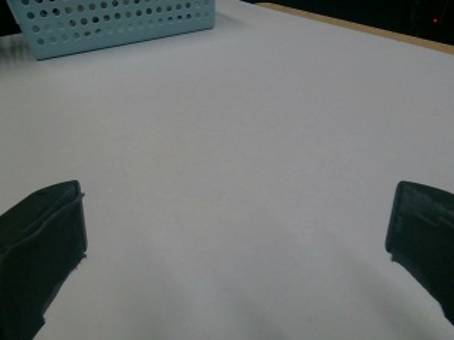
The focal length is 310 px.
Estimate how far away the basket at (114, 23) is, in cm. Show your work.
Real size ~ 25.7 cm
Edges: (20, 29), (209, 29)
Size in pixels = 209 - 20 = 189 px
Distance = focal length * real size / size in pixels = 310 * 25.7 / 189 = 42.2 cm
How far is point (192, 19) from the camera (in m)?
0.45
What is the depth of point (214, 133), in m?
0.25
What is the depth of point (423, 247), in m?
0.08
